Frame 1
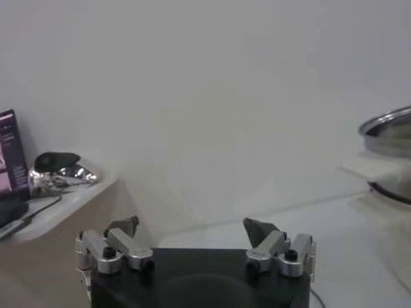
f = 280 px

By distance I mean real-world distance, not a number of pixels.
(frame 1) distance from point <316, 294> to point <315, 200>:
0.329 m
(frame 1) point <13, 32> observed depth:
0.715 m
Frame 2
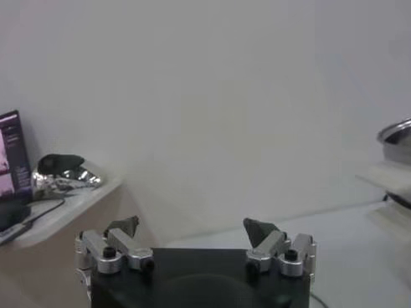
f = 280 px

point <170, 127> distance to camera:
0.711 m
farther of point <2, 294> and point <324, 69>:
Point <2, 294>
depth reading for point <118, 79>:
0.703 m
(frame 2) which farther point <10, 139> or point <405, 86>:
Point <10, 139>
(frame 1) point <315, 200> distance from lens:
0.722 m
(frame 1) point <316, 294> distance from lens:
0.427 m
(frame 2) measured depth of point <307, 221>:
0.670 m
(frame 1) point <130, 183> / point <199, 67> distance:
0.365 m
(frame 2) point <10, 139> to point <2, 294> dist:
0.548 m
